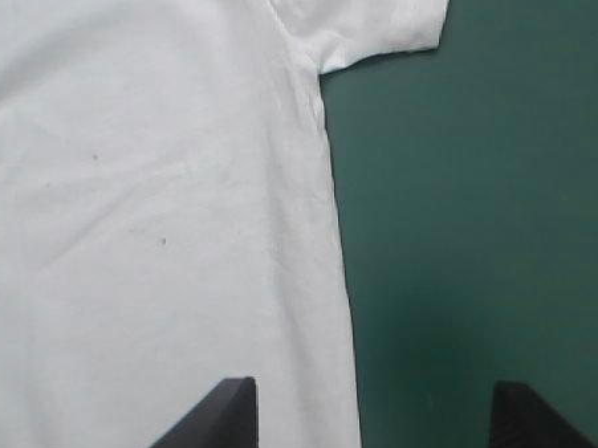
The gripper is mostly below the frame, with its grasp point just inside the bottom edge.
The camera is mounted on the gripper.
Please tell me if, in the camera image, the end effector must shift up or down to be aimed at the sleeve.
Up
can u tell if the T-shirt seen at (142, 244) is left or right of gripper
Left
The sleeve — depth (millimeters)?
315 mm
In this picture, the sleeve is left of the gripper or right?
Left
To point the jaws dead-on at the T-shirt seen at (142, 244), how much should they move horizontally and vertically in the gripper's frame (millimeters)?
107 mm to the left, then 32 mm down
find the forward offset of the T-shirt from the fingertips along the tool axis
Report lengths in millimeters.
188 mm
